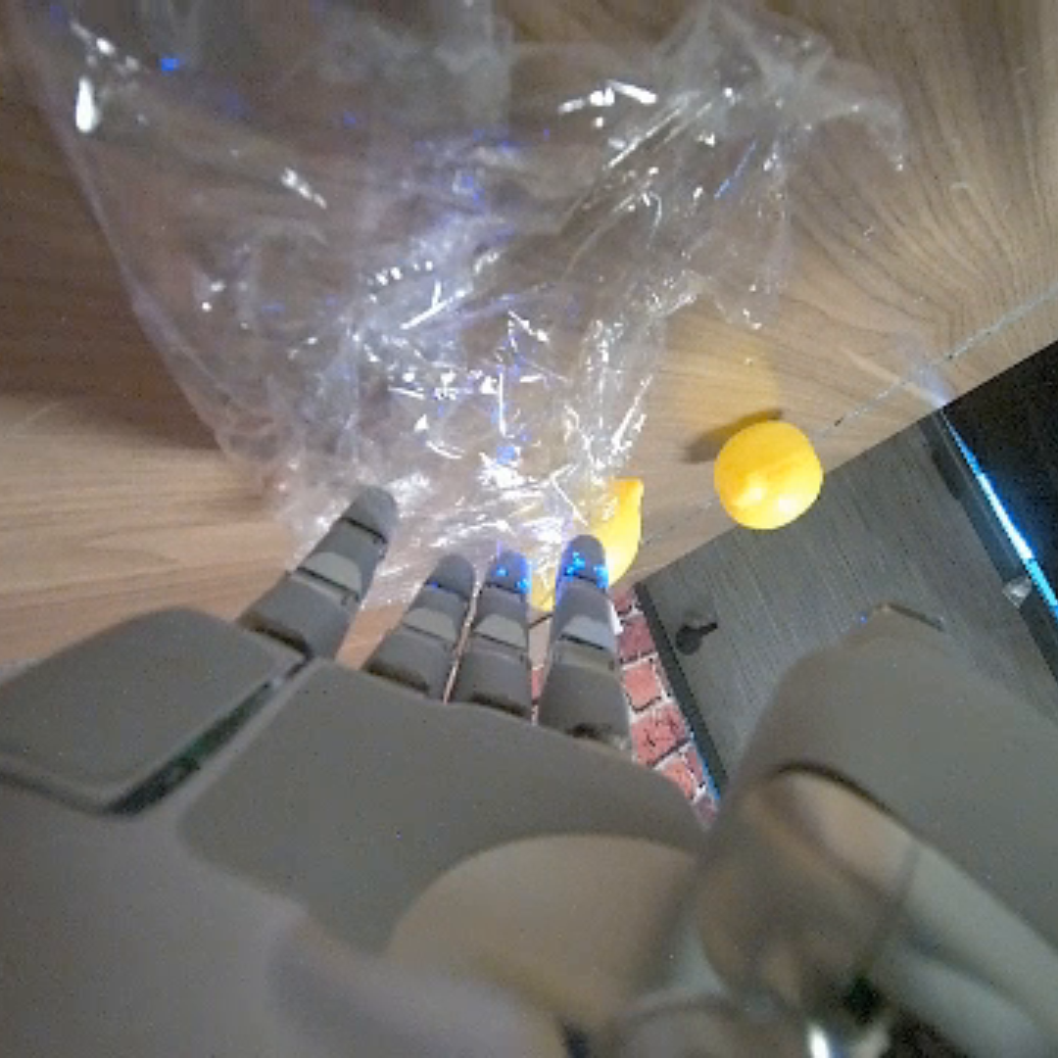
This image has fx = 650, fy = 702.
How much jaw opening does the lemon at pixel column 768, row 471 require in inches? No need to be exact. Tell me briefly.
Somewhere near 2 in.
